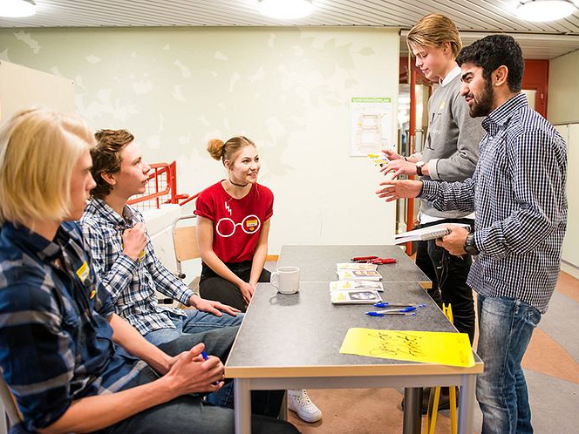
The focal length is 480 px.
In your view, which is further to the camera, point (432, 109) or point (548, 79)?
point (548, 79)

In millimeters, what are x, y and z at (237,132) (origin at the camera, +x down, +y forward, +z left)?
(-868, 4937, 529)

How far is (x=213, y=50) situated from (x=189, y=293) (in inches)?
136

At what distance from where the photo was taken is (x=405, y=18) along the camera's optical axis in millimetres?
4357

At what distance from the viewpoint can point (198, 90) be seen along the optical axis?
192 inches

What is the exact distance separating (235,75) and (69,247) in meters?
3.98

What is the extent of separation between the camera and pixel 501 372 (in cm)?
150

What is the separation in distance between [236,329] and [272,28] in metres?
3.77

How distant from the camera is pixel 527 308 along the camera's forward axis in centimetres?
148

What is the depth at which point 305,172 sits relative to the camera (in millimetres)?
4990

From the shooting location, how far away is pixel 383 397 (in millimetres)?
2461

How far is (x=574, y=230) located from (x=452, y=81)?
3.58 meters

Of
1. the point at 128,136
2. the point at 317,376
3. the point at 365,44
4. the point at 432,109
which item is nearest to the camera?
the point at 317,376

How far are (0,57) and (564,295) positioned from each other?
5852 mm

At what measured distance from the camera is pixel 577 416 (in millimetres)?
2293

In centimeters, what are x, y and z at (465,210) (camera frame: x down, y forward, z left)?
(-3, 199, -73)

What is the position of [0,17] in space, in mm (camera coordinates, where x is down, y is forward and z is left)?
(-1803, 4431, 2614)

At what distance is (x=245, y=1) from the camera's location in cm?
386

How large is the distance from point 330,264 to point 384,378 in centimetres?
100

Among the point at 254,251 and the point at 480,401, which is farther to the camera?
the point at 254,251

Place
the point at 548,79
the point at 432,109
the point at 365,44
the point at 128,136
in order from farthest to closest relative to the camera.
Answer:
the point at 548,79 → the point at 365,44 → the point at 432,109 → the point at 128,136

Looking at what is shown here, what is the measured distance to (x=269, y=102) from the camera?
4866 millimetres

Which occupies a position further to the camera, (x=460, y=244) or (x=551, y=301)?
(x=551, y=301)
